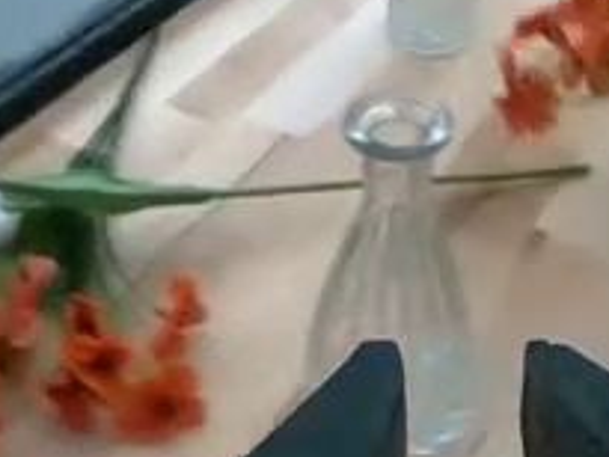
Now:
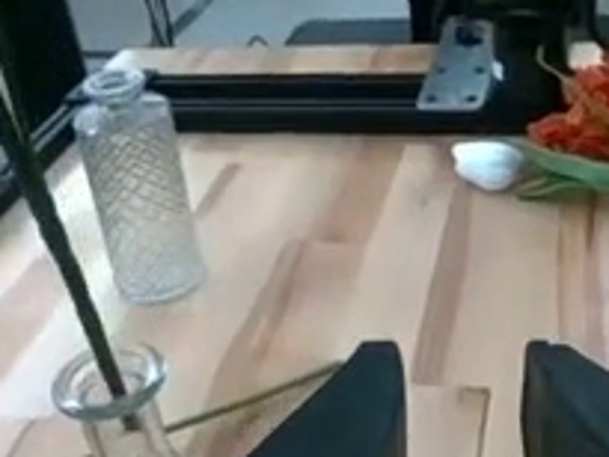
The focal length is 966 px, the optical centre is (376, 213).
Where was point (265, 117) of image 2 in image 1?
out of view
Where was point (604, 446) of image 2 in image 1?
on the gripper
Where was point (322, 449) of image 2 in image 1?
on the gripper
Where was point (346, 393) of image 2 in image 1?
on the gripper
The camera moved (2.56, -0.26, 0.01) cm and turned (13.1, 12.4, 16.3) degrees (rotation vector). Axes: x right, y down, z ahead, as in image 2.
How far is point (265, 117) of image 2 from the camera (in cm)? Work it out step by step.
Match in image 1: out of view, so can't triangulate
Depth ≈ 76.1 cm
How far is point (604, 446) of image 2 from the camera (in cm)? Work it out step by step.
Match in image 1: it moves with the camera, so can't triangulate
Depth ≈ 7.8 cm
